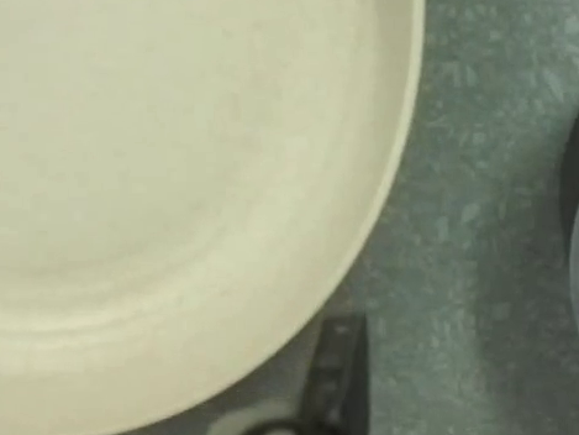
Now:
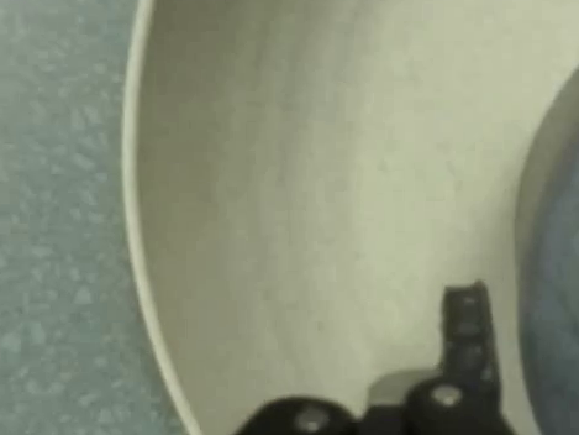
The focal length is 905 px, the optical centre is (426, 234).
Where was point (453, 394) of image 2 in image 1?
on the gripper
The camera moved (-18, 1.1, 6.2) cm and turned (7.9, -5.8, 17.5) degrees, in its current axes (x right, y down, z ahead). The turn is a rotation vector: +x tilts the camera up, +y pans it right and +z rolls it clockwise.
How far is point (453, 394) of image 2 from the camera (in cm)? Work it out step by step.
In image 1: it moves with the camera, so can't triangulate
Depth by eye ≈ 12.5 cm
